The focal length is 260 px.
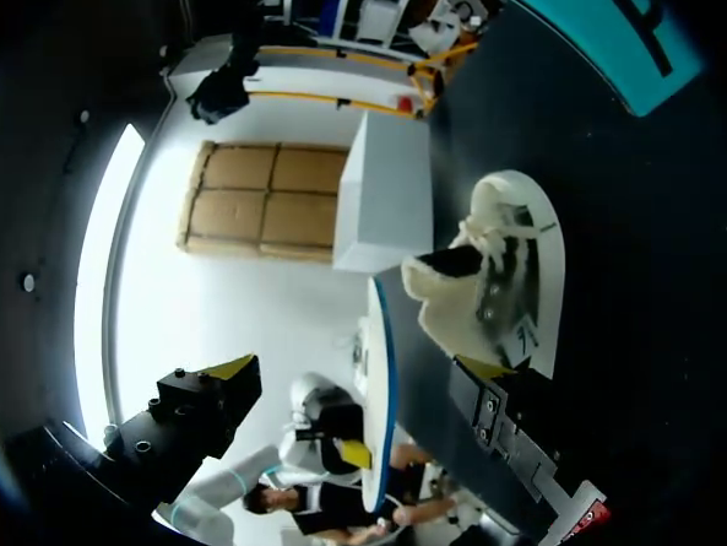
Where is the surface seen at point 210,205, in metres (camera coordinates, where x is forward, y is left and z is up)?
(1.413, 0.975, 0.429)

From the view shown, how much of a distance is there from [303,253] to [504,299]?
1.402m

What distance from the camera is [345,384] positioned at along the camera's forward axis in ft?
5.142

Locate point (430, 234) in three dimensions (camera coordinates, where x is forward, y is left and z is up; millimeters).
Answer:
(458, -122, 69)

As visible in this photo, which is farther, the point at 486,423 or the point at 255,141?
the point at 255,141

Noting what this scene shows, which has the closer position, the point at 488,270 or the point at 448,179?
the point at 488,270

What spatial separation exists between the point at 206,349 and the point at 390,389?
1.632m

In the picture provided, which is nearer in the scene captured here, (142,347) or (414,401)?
(414,401)

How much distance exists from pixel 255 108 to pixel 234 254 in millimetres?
1263

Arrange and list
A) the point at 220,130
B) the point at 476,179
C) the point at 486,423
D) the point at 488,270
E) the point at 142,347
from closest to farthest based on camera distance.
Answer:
the point at 486,423 < the point at 488,270 < the point at 476,179 < the point at 142,347 < the point at 220,130

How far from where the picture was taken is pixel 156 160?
1488 millimetres

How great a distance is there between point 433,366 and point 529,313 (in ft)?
0.862

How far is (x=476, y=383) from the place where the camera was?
85 millimetres

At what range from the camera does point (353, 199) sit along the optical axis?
2.668 ft

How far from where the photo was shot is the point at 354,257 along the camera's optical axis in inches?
21.72

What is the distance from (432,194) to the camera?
1.537 ft

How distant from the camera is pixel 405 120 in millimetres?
475

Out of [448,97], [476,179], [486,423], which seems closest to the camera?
[486,423]

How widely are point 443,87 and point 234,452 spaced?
324.0cm

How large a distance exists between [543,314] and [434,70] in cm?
237.1

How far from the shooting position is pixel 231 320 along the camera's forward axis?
57.19 inches

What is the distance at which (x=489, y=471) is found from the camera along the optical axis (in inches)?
8.40

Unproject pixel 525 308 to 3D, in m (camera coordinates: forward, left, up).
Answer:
(0.179, -0.131, -0.029)
